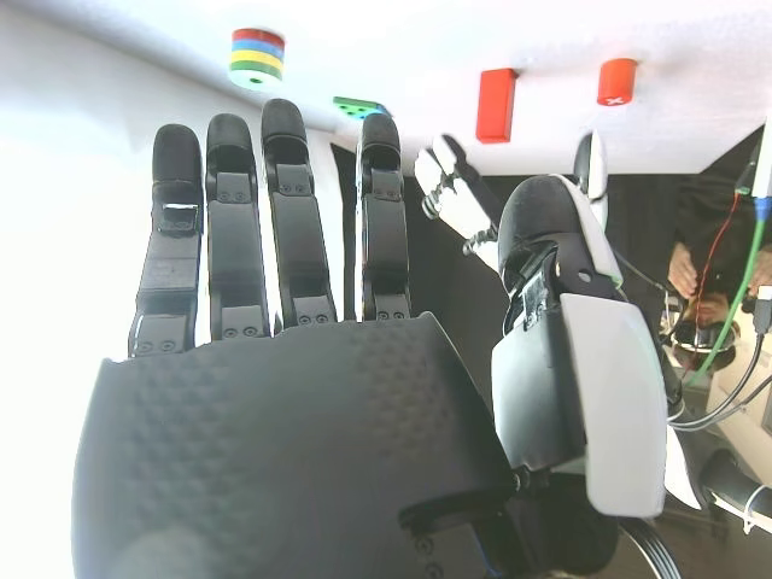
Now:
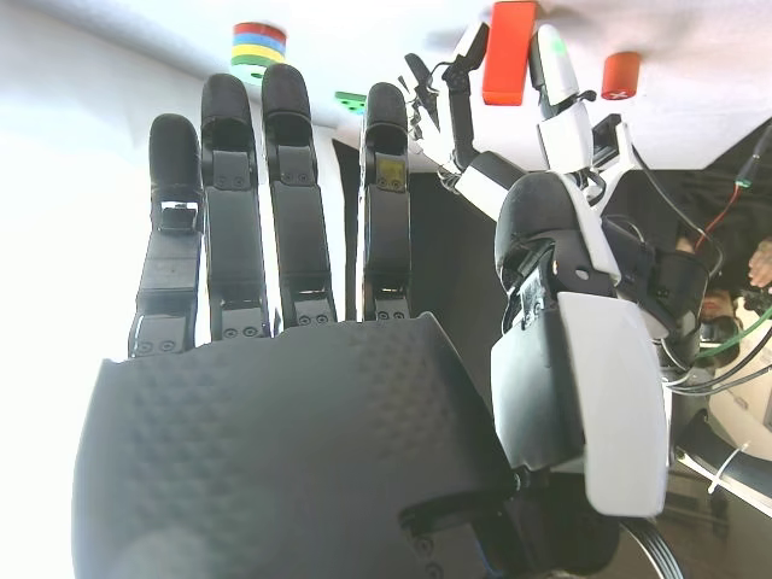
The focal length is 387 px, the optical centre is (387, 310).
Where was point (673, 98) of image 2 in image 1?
[669, 104]
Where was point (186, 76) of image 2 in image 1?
[186, 81]
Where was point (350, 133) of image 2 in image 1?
[348, 137]
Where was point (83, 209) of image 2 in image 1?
[83, 213]
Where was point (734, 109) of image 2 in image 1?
[729, 115]
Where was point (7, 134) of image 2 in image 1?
[8, 139]
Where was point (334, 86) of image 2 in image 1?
[332, 92]
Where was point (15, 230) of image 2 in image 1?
[15, 235]
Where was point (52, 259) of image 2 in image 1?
[52, 264]
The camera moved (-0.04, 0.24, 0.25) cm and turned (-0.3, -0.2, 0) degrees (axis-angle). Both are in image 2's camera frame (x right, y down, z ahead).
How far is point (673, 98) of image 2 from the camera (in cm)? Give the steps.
In image 1: (669, 104)
Lens distortion: too large to triangulate
Estimated depth ≈ 38.9 cm
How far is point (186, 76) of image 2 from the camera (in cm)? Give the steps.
In image 1: (186, 81)
Lens distortion: too large to triangulate
Estimated depth ≈ 44.2 cm
